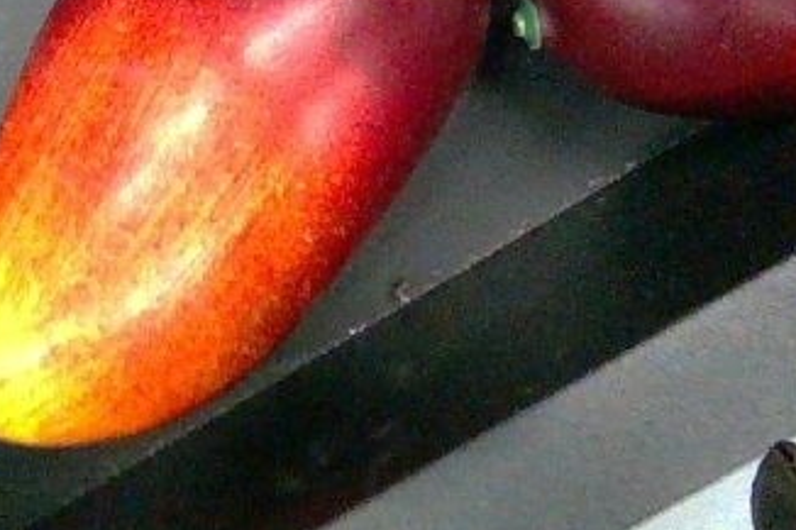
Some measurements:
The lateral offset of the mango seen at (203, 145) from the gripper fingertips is 2 centimeters to the left.
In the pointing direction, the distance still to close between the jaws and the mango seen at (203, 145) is 5 centimeters.
